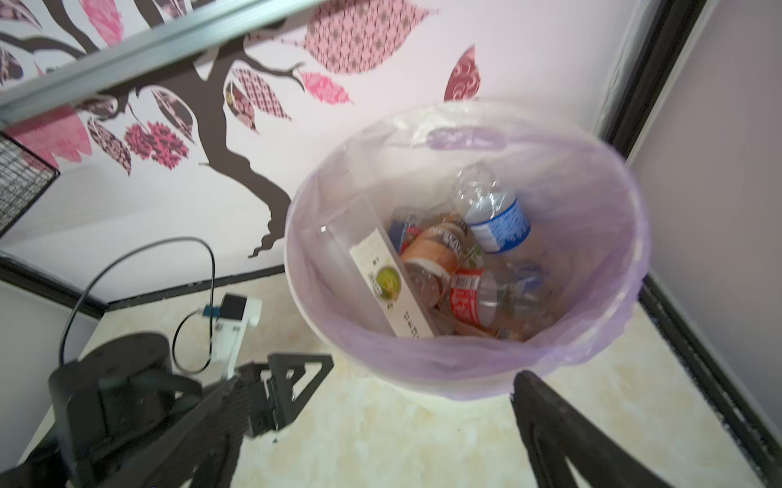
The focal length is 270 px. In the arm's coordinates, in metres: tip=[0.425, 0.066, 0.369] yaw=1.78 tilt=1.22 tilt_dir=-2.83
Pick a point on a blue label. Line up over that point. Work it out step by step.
Blue label: pixel (497, 222)
Going straight down, the gripper lands at: (451, 467)
Offset right in the picture ≈ 0.098 m
Offset up in the picture ≈ 0.176 m
Picture right, in the arm's axes = (cos(yaw), sin(yaw)) = (cos(1.78), sin(1.78)) = (-0.208, 0.978)
Picture up, in the arm's axes = (-sin(yaw), cos(yaw)) = (-0.978, -0.208)
Move = offset right × picture right + offset up × picture up = 0.098 × (-0.208, 0.978) + 0.176 × (-0.978, -0.208) = (-0.193, 0.059) m
New position = tip + move = (0.425, 0.066) + (-0.193, 0.059) = (0.232, 0.125) m
Distance to move = √((-0.193)² + 0.059²) = 0.202 m
Lined up already (within 0.02 m)? 0.202 ≥ 0.02, so no
